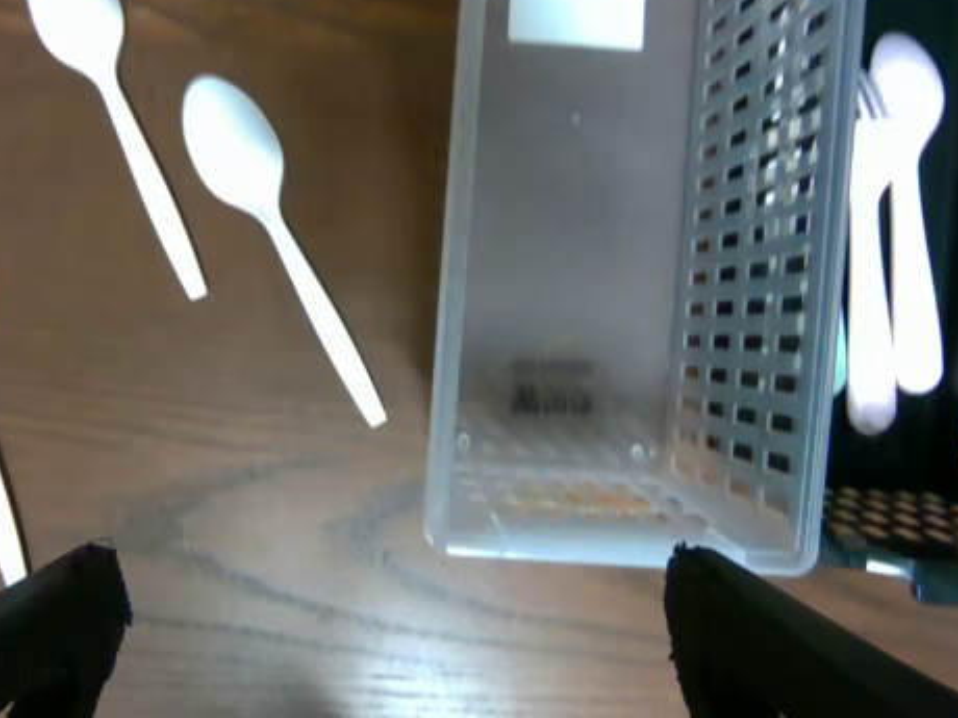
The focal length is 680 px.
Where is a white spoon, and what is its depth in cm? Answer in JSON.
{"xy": [232, 142], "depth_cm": 29.2}
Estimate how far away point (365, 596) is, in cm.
30.1
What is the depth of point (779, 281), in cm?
24.8
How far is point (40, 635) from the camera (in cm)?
7.6
